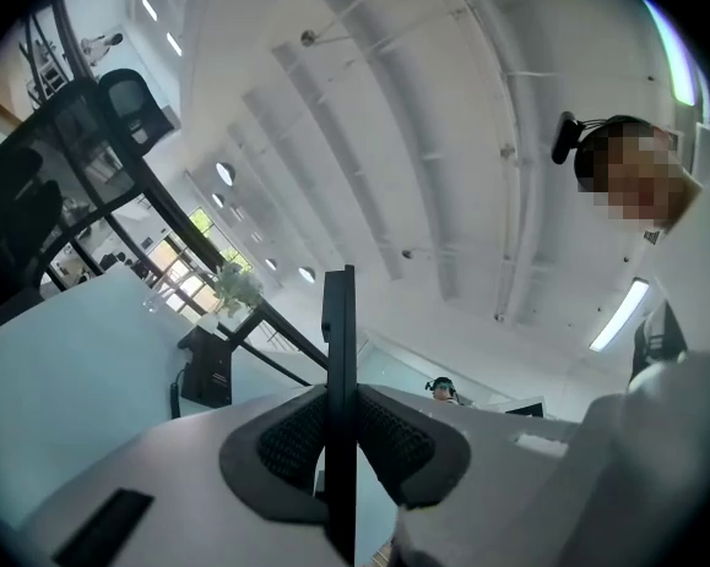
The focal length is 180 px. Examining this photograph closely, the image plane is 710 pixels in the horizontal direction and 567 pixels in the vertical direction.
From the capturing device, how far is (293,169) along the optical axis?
3849 mm

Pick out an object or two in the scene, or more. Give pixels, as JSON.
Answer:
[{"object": "telephone handset", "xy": [340, 326]}]

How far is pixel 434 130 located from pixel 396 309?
3.49 metres

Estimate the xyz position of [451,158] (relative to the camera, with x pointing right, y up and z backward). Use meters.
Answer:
(1.276, 1.631, -2.029)

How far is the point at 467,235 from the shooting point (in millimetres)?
2658

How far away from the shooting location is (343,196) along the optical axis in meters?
3.88

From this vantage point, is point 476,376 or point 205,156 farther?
point 205,156

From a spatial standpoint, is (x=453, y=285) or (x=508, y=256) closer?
(x=508, y=256)

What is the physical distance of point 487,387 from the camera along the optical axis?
245.9cm

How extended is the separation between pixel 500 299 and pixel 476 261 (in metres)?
0.75

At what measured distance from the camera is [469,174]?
2027mm

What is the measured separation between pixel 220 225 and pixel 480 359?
8.34 m

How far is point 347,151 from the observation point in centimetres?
303.0

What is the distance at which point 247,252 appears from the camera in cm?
658.9

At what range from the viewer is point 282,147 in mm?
3537

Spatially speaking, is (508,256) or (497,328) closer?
(508,256)

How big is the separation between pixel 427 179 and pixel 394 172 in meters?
0.62

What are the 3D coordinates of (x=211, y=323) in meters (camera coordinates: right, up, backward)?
(-0.437, -0.122, -0.466)
